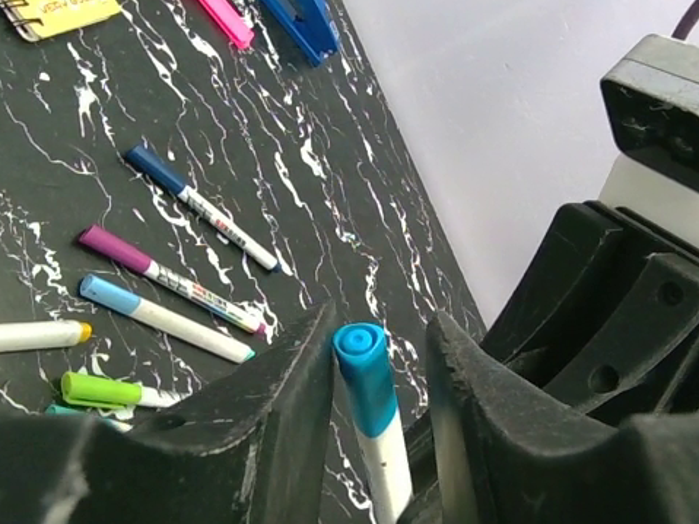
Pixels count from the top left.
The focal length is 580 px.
To place a cup beside the blue cap at (361, 352) on the side away from the green cap at (85, 390), should it go right or left of the blue cap at (361, 352) in the image? -> Right.
Is the list [the blue cap at (361, 352), the green cap at (85, 390)] already sorted by image x from largest to smallest, with x growing rightward? -> Yes.
